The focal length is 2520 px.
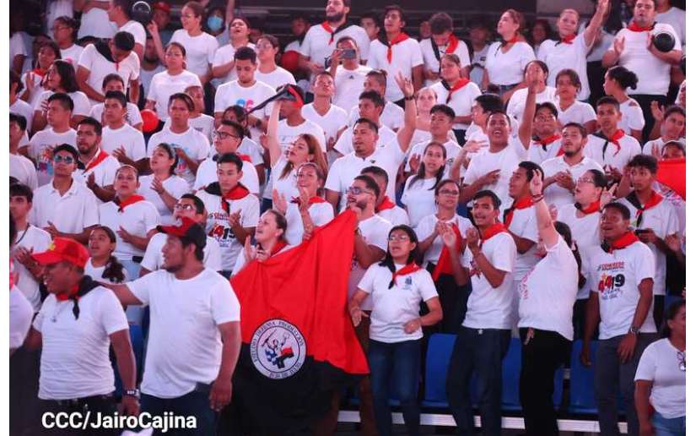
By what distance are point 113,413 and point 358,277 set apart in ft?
6.45

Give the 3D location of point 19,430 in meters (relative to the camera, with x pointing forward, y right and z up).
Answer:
(12.32, -1.61, -1.04)

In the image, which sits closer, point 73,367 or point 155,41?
point 73,367

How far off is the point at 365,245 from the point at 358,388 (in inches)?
34.4

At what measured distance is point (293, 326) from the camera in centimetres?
1334

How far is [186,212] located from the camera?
45.8 ft

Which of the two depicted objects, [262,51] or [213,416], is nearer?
[213,416]

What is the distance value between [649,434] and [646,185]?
2013 mm

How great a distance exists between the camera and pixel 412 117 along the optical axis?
1504cm

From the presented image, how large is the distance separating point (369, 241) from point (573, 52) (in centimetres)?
394

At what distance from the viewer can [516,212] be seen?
14016 millimetres

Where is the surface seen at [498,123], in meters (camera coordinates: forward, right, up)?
(14.77, 0.88, 0.55)

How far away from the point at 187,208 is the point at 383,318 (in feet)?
4.68

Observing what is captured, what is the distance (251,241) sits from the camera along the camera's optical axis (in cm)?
1401

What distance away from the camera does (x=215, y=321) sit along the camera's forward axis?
12023 millimetres

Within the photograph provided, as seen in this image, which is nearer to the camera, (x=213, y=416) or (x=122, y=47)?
(x=213, y=416)

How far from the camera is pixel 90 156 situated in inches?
599

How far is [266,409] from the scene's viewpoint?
13148 millimetres

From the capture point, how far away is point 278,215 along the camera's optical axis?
45.2ft

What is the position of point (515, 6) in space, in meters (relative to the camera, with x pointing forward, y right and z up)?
(16.97, 1.13, 1.43)

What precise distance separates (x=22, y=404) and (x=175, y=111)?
154 inches
